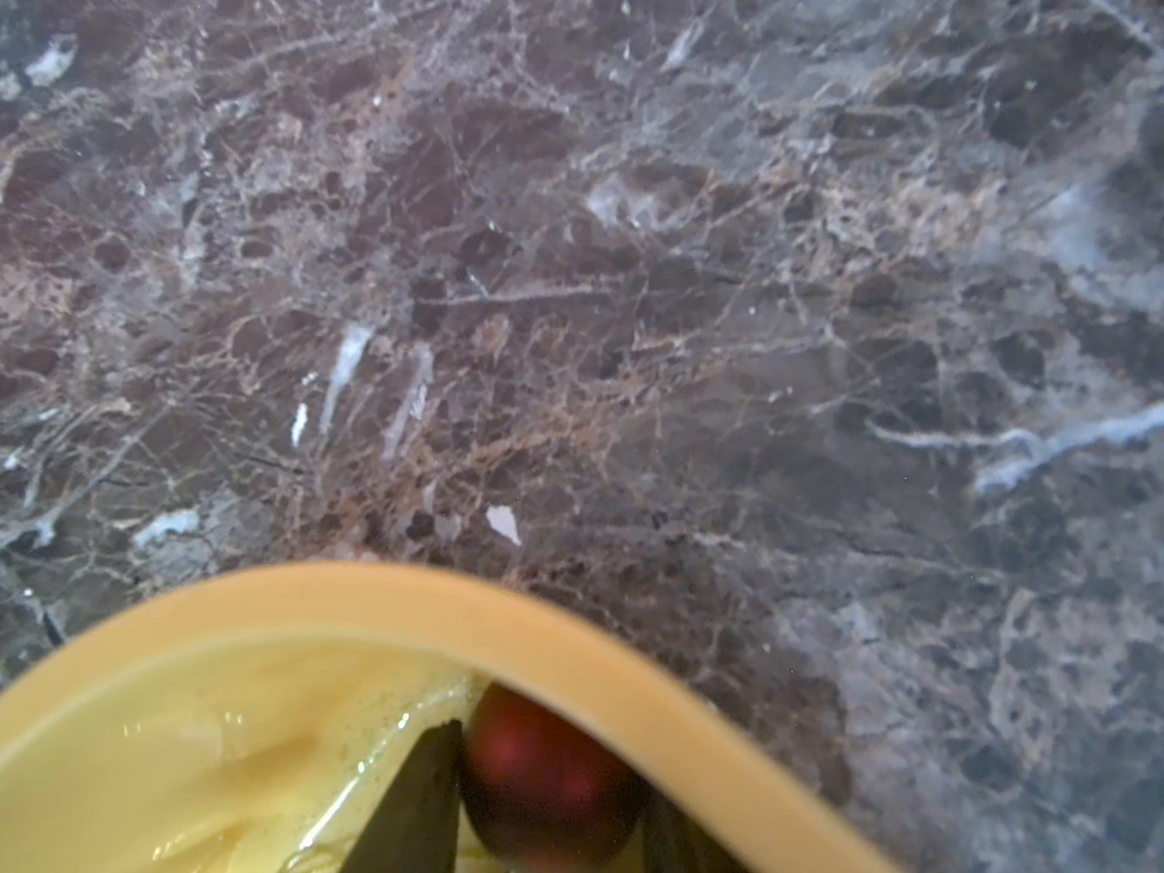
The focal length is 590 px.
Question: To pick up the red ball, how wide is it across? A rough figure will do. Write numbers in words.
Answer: Twenty-five millimetres.

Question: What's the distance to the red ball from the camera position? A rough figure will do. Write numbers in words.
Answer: Seventy-eight millimetres.

